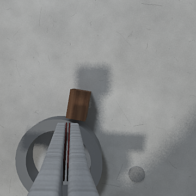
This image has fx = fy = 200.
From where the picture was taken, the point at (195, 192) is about 24.6cm away.
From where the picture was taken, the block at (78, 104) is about 21.1cm away.
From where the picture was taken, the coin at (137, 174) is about 24.4cm away.
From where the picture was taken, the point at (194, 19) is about 23.2cm away.
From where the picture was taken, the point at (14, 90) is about 24.1cm away.
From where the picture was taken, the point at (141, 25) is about 23.3cm away.
